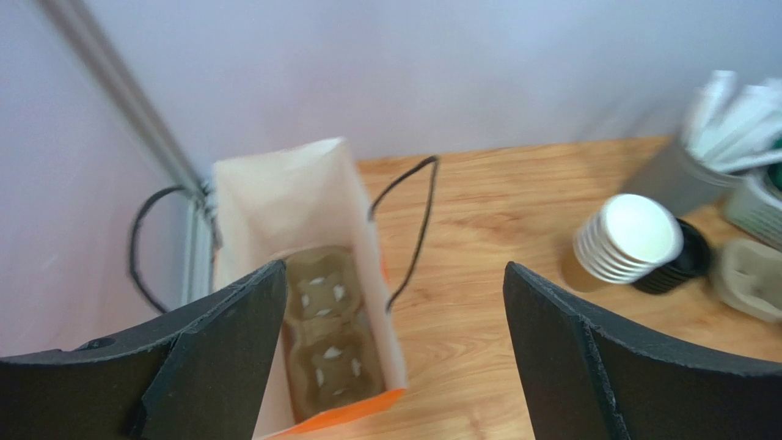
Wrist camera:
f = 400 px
Right now, the brown cardboard cup carrier at (x=326, y=344) is 36 cm from the gripper tips.
Measured along the approach axis, the fingertips are short of the bag at (x=285, y=201) by 20 cm.
Relative to my fingers, the bag at (x=285, y=201) is on my left.
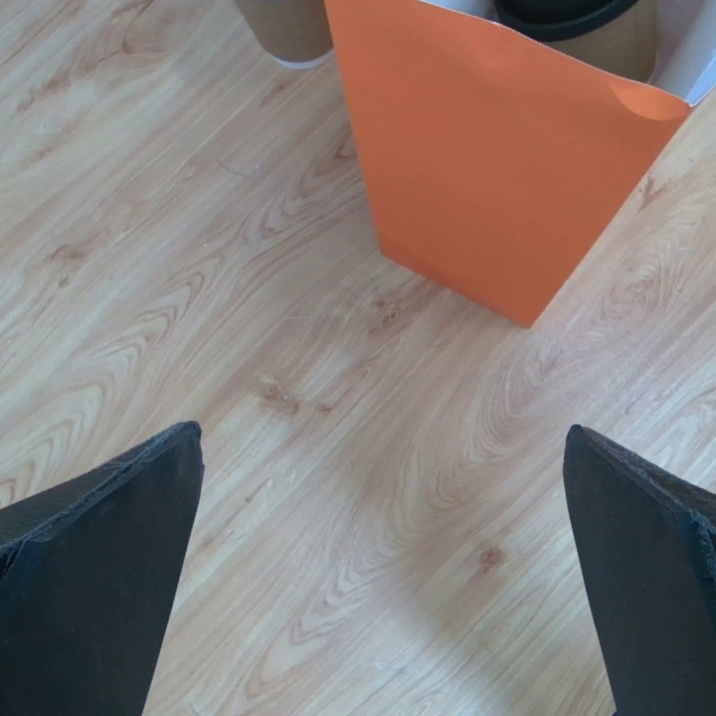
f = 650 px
Right now, the bag at (x=509, y=166) is 13 cm from the gripper tips.
